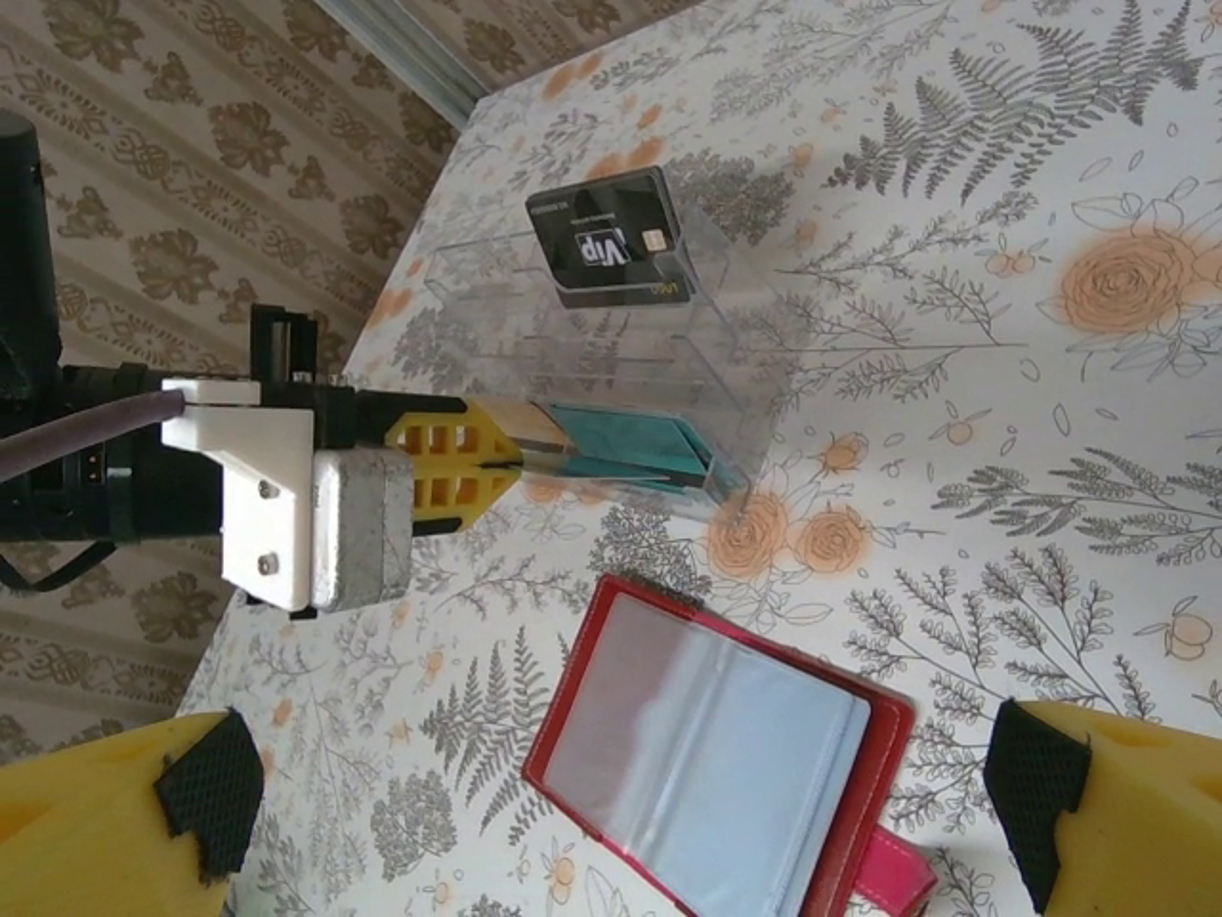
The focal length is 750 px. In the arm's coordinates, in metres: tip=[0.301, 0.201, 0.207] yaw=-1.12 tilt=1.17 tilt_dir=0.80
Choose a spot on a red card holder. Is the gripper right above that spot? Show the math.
Red card holder: at (898, 879)
Where the gripper would land: (1039, 866)
Error right in the image ≈ -0.042 m
Error up in the image ≈ -0.001 m
Image right, in the arm's axes = (cos(yaw), sin(yaw)) = (cos(-1.12), sin(-1.12)) = (0.436, -0.900)
Image up, in the arm's axes = (-sin(yaw), cos(yaw)) = (0.900, 0.436)
Move = error right × image right + error up × image up = -0.042 × (0.436, -0.900) + (-0.001) × (0.900, 0.436) = (-0.019, 0.037) m
Goal = tip + move = (0.301, 0.201) + (-0.019, 0.037) = (0.282, 0.238) m
Length of the move = √((-0.019)² + 0.037²) = 0.042 m
Lined up (within 0.02 m)? 0.042 ≥ 0.02, so no
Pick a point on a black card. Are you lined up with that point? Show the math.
Black card: at (608, 230)
Where the gripper would land: (1039, 866)
Error right in the image ≈ -0.070 m
Error up in the image ≈ 0.235 m
Image right, in the arm's axes = (cos(yaw), sin(yaw)) = (cos(-1.12), sin(-1.12)) = (0.436, -0.900)
Image up, in the arm's axes = (-sin(yaw), cos(yaw)) = (0.900, 0.436)
Move = error right × image right + error up × image up = -0.070 × (0.436, -0.900) + 0.235 × (0.900, 0.436) = (0.181, 0.165) m
Goal = tip + move = (0.301, 0.201) + (0.181, 0.165) = (0.482, 0.366) m
Length of the move = √(0.181² + 0.165²) = 0.245 m
Lined up (within 0.02 m)? 0.245 ≥ 0.02, so no
